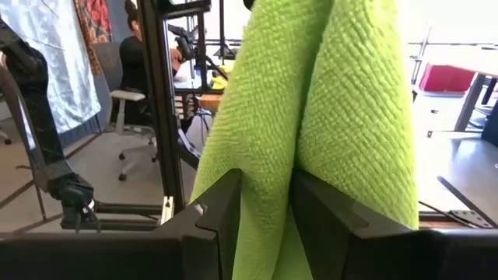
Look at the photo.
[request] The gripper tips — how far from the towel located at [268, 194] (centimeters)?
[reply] ~1.0 cm
